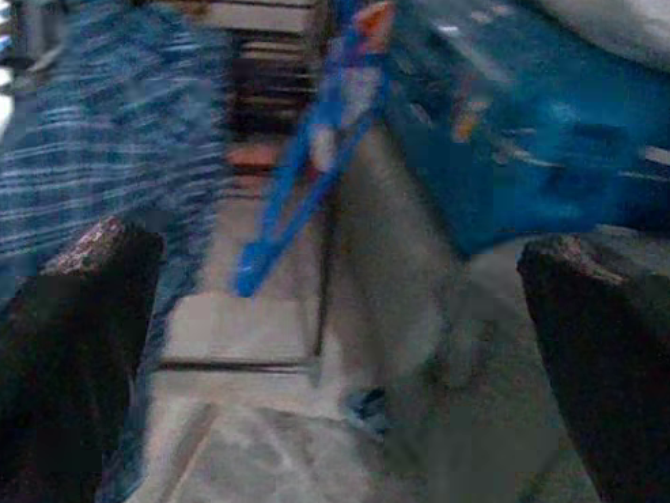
What's the 3D distance the point at (667, 26) to the point at (140, 139)?
22.1 inches
Estimate depth: the point at (139, 237).
3.5 inches
Nearer to camera: the point at (106, 129), or the point at (667, 26)?
the point at (106, 129)
